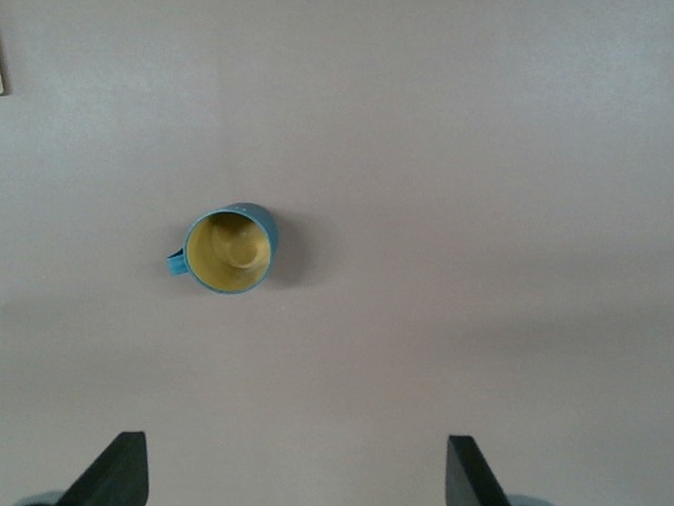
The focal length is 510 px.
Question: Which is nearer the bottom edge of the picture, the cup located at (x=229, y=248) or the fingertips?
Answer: the fingertips

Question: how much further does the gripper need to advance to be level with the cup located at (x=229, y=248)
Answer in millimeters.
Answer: 413 mm

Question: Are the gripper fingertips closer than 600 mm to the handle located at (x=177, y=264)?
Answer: yep

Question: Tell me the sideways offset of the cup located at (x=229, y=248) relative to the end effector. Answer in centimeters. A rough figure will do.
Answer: left by 10 cm

